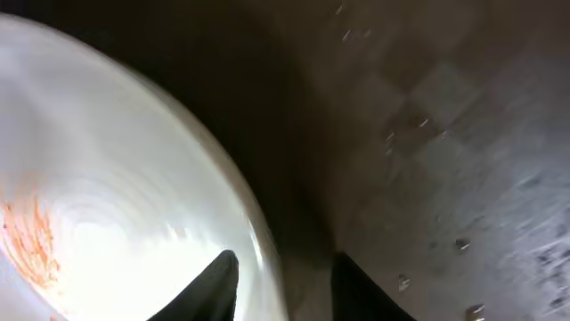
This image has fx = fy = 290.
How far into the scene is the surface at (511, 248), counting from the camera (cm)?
8.3 centimeters
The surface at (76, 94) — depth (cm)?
10.9 centimeters
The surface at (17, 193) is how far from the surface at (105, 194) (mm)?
52 millimeters
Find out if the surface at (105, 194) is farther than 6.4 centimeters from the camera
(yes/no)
Yes
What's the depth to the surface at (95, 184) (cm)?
12.2 centimeters
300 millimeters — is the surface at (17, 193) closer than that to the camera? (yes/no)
Yes
